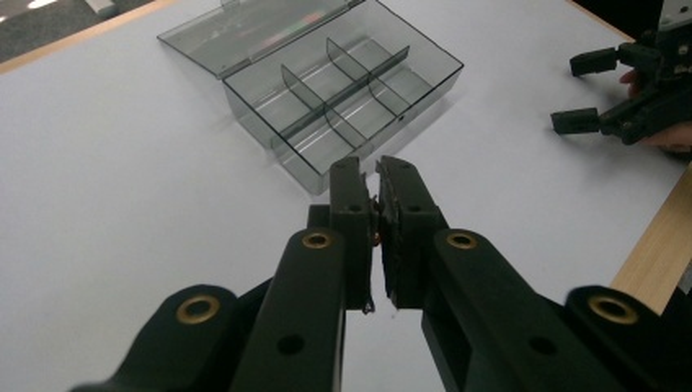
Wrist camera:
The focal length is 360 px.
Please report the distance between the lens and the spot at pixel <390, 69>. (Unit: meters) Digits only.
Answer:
0.37
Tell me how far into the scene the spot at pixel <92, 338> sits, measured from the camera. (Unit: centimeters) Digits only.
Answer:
24
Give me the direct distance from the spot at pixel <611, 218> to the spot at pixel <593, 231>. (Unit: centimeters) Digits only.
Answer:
3
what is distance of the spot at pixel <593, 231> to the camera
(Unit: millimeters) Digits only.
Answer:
320
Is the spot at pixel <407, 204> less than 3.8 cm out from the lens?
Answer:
No.
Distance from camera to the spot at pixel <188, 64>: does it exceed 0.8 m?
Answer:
No.
